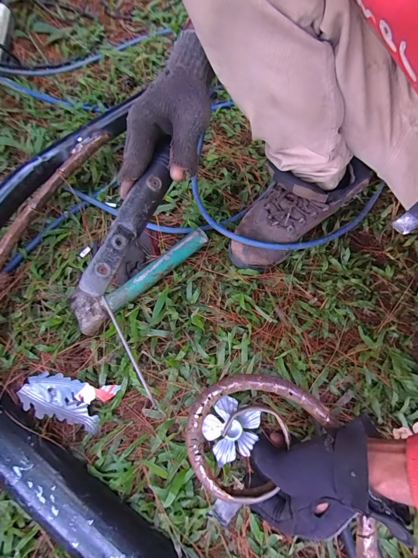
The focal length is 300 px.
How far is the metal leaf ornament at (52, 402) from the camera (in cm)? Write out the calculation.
Edge pixels: (17, 394), (98, 416)
Actual size ≈ 13.0 cm
Apparent size = √((98 − 17)² + (416 − 394)²) = 84 px
Depth = focal length × actual size ÷ apparent size = 300 × 13.0 ÷ 84 = 46.4 cm
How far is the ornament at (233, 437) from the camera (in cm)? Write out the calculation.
Edge pixels: (222, 396), (222, 467)
Actual size ≈ 9.1 cm
Apparent size = 467 − 396 = 71 px
Depth = focal length × actual size ÷ apparent size = 300 × 9.1 ÷ 71 = 38.5 cm
